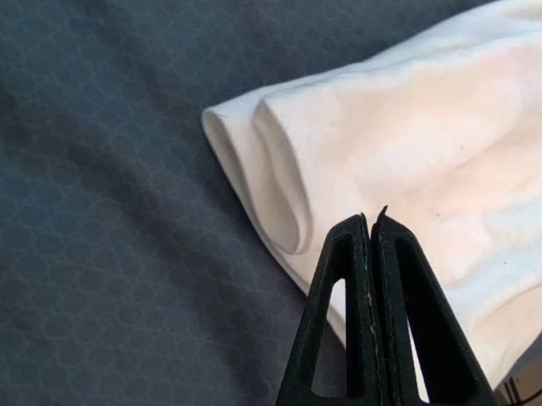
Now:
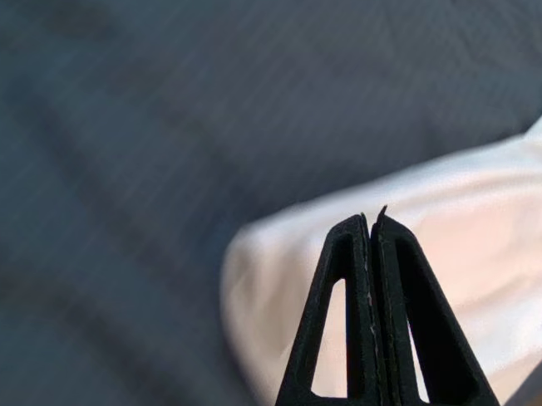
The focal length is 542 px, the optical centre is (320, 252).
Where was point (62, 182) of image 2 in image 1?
[80, 24]
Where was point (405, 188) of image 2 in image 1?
[452, 65]
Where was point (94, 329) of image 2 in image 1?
[120, 191]
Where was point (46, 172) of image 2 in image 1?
[62, 11]
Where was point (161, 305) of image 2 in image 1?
[193, 172]
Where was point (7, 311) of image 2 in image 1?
[22, 162]
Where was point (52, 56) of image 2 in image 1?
out of view
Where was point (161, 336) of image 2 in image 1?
[195, 206]
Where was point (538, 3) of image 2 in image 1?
out of view
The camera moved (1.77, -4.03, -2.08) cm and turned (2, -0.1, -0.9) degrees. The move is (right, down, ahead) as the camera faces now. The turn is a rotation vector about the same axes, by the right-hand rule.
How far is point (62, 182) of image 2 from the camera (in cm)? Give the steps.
Same point in image 1: (80, 24)
Lens distortion: small
With the camera's turn undone = (80, 24) rotated by (-2, 0.1, 0.9) degrees = (88, 42)
Disparity in y = 42 − 182 = -140 px
Pixels from centre = 42 − 252 = -210 px
Depth = (focal length × move down − pixels from centre × move ahead) ÷ disparity = (542 × (-4.03) − (-210) × (-2.08)) ÷ (-140) = (-2184.26 − 436.8) ÷ (-140) = -2621.06 ÷ (-140) = 18.7 cm
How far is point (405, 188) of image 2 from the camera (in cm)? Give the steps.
Same point in image 1: (452, 65)
Lens distortion: small
With the camera's turn undone = (452, 65) rotated by (-2, 0.1, 0.9) degrees = (454, 88)
Disparity in y = 88 − 188 = -100 px
Pixels from centre = 88 − 252 = -164 px
Depth = (focal length × move down − pixels from centre × move ahead) ÷ disparity = (542 × (-4.03) − (-164) × (-2.08)) ÷ (-100) = (-2184.26 − 341.12) ÷ (-100) = -2525.38 ÷ (-100) = 25.3 cm
